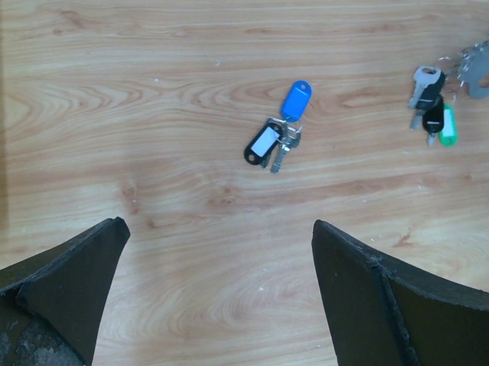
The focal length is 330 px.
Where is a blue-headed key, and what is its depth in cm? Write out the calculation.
Pixel: (299, 94)
Edges: (287, 121), (306, 81)
Span in the image = sqrt((306 - 287)^2 + (121 - 81)^2) = 44 px
Actual span ≈ 4.8 cm
Distance from the camera = focal length * actual span / span in the image = 330 * 4.8 / 44 = 36.0 cm
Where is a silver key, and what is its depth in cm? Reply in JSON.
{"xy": [290, 140], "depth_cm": 33.7}
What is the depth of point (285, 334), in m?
0.316
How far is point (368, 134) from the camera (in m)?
0.356
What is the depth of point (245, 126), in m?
0.334
